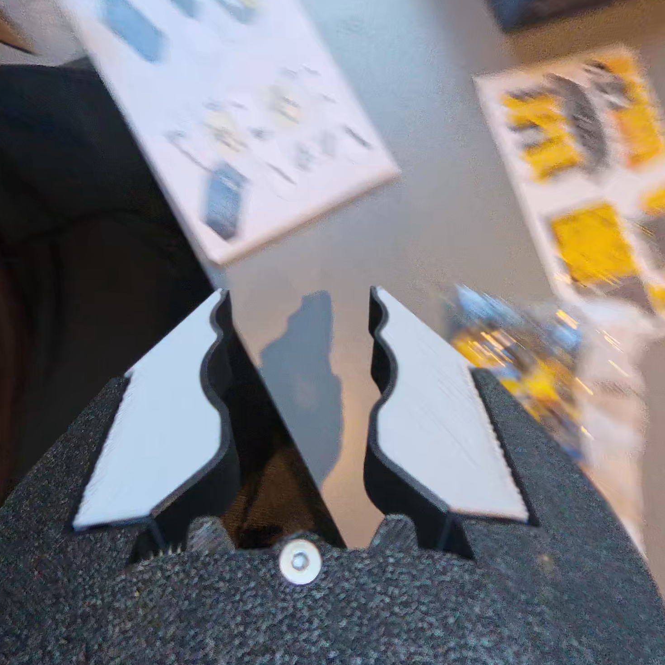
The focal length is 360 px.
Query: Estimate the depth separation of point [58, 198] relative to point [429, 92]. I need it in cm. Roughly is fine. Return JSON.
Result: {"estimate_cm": 4}
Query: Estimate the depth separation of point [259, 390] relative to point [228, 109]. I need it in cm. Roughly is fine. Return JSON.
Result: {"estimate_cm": 9}
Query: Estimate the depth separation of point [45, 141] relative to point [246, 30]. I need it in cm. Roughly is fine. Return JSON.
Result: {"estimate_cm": 7}
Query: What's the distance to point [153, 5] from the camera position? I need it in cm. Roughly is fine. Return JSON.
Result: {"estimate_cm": 20}
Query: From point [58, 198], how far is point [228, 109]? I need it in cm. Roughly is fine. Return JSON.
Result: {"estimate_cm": 18}
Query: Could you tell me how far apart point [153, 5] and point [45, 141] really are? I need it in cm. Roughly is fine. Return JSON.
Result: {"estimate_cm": 16}
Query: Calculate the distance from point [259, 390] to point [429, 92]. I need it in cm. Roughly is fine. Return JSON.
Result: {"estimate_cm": 25}
